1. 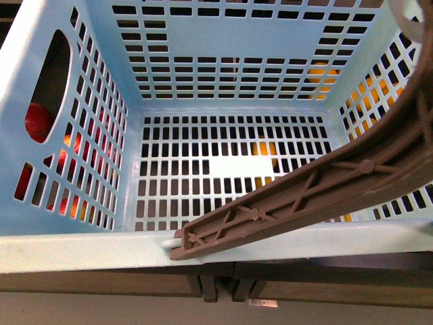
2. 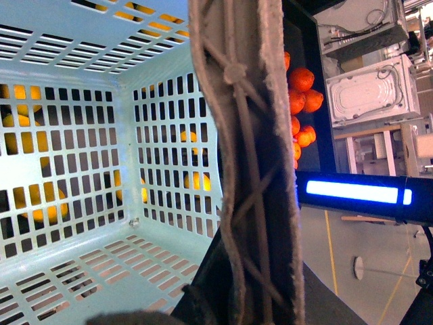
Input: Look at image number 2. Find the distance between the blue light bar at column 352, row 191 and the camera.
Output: around 345 mm
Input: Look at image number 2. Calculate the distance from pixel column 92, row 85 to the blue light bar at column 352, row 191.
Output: around 345 mm
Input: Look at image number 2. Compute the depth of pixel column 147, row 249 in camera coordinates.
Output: around 322 mm
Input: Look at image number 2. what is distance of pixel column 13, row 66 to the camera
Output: around 255 mm
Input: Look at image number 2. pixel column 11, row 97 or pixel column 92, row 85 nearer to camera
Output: pixel column 11, row 97
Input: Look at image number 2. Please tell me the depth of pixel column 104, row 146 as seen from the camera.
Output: around 330 mm
